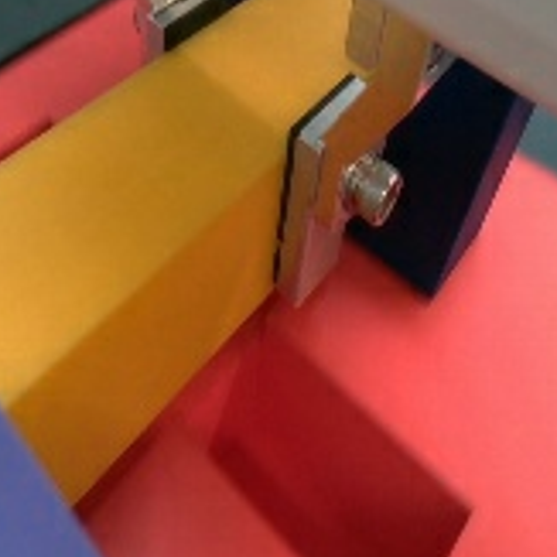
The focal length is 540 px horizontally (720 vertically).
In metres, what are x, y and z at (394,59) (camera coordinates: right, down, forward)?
(0.022, -0.031, 0.107)

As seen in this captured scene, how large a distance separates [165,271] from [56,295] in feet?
0.06

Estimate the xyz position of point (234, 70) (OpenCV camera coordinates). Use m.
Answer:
(-0.010, -0.036, 0.124)

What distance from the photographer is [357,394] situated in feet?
0.45

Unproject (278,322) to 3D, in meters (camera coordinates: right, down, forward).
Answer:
(0.000, 0.009, 0.147)

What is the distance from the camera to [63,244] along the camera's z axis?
9.1cm

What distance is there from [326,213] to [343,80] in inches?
0.97

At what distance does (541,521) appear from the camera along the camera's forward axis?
0.12 meters

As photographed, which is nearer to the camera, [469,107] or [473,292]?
[469,107]

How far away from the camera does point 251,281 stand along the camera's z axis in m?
0.12

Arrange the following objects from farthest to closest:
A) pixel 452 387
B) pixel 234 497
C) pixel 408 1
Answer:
pixel 452 387 > pixel 234 497 > pixel 408 1

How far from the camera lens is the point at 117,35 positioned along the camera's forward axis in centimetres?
21.7

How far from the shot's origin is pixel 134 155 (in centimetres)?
10.5

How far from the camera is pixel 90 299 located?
86 millimetres

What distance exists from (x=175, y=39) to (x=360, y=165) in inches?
1.96

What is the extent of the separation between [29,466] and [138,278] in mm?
34

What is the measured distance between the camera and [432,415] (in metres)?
0.14

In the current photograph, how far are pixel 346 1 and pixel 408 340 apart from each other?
6.9 cm

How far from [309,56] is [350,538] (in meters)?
0.10

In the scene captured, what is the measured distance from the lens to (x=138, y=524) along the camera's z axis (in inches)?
4.48

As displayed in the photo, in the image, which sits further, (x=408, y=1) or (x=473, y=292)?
(x=473, y=292)

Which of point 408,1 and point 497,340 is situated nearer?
point 408,1

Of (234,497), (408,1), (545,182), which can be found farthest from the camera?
(545,182)
